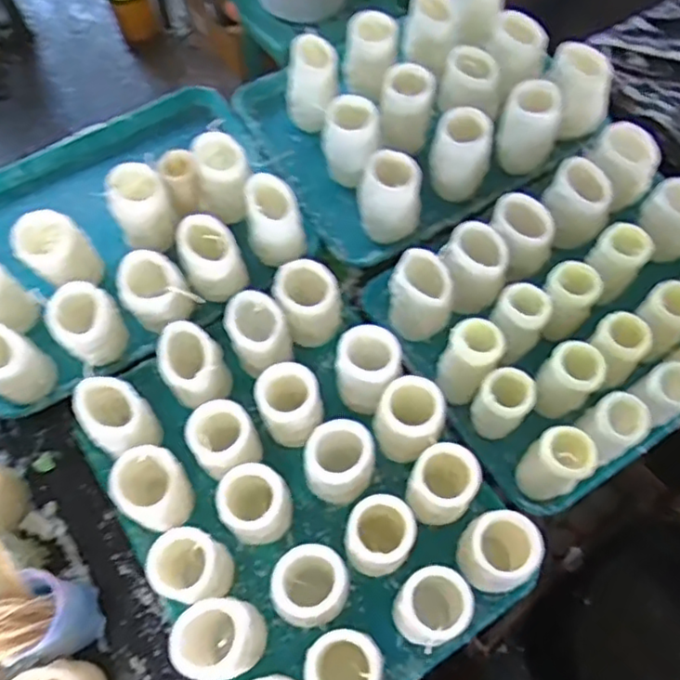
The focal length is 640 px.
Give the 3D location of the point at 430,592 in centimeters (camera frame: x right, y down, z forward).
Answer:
(9.3, 25.8, 65.0)

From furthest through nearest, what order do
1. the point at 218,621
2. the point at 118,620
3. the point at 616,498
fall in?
the point at 616,498, the point at 118,620, the point at 218,621

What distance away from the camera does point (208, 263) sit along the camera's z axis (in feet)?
2.336

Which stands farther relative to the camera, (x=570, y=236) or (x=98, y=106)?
(x=98, y=106)

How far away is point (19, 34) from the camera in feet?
6.164

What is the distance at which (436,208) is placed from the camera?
0.839 metres

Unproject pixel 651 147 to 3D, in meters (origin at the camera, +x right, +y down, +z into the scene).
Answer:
(0.368, -0.228, 0.751)

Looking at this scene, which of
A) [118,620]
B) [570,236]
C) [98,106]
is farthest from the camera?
[98,106]

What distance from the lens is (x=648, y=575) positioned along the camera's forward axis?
114.6 centimetres

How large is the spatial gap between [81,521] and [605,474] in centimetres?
56.7

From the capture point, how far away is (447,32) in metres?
0.818

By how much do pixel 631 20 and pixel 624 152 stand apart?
30.8 centimetres

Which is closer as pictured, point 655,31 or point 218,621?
point 218,621

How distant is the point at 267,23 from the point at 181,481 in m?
1.232

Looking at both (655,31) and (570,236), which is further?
(655,31)

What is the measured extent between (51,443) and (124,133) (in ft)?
1.451

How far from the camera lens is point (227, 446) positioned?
619 millimetres

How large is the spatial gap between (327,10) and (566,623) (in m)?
1.408

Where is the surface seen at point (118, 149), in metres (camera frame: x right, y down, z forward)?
(-0.312, -0.269, 0.894)

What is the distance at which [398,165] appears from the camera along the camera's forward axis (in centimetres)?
73.4

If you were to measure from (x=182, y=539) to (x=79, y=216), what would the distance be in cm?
52.6

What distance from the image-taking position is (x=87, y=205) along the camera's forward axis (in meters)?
0.897

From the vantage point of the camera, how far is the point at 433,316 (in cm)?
71.6
